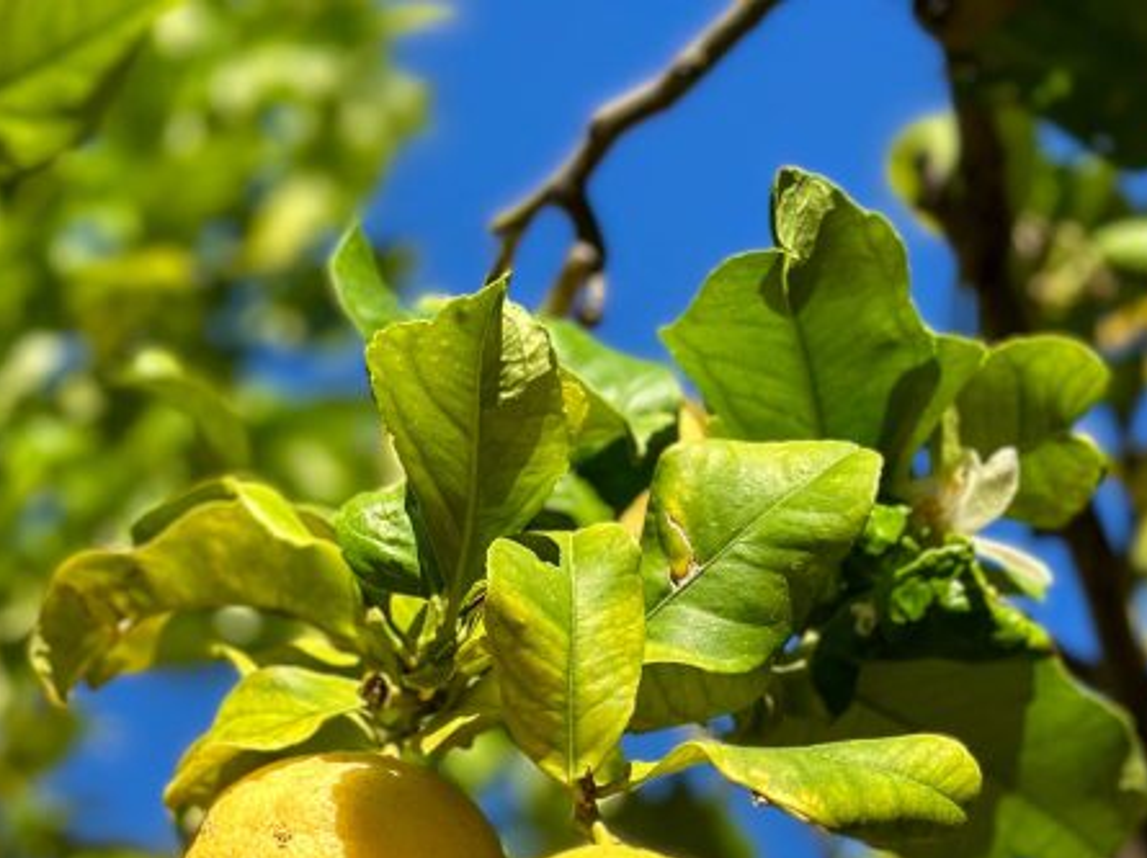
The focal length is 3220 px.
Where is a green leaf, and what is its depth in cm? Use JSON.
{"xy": [844, 779], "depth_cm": 59.8}
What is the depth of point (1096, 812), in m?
0.723
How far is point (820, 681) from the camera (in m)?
0.687
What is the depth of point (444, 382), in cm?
62.3
